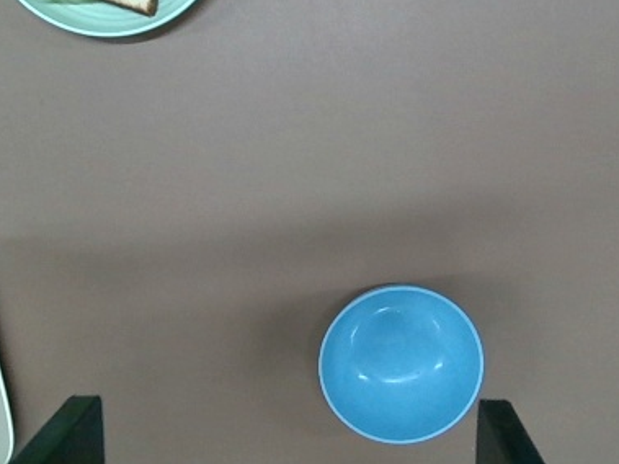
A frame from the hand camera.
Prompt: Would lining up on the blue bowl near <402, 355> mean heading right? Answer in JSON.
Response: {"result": true}

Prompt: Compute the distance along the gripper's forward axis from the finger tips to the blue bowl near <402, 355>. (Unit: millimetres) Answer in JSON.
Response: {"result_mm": 385}

